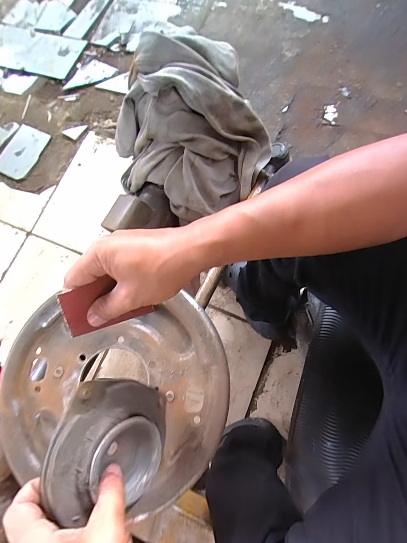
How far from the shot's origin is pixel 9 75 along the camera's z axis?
914 mm

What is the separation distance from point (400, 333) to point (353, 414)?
0.201m

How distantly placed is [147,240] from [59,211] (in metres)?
0.730

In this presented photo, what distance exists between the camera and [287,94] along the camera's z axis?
79.4cm

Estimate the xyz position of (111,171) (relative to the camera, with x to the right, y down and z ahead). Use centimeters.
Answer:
(-28.6, -31.1, 82.0)

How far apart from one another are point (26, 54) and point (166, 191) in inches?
39.02

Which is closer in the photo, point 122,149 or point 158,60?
point 158,60

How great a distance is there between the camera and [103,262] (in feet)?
0.703

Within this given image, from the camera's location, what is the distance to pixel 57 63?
2.964 feet

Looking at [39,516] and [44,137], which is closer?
[39,516]

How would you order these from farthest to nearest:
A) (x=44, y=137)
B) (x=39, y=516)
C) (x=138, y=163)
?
(x=44, y=137) > (x=138, y=163) > (x=39, y=516)

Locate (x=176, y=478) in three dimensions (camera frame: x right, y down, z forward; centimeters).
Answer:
(-3.3, 24.9, 31.6)

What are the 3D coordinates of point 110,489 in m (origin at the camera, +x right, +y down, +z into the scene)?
(-0.081, 0.189, 0.228)

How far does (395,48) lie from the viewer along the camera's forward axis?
2.277 ft

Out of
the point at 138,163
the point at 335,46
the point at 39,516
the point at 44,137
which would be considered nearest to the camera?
the point at 39,516

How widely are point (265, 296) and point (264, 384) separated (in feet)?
0.886

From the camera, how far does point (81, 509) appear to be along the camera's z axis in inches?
9.12

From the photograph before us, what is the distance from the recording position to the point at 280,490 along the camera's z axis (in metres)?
0.399

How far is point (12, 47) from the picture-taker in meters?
0.935

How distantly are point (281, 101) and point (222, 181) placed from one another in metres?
0.573

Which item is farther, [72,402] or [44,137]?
[44,137]

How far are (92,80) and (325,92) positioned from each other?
74.7 centimetres

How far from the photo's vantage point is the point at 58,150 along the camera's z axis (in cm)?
84.4
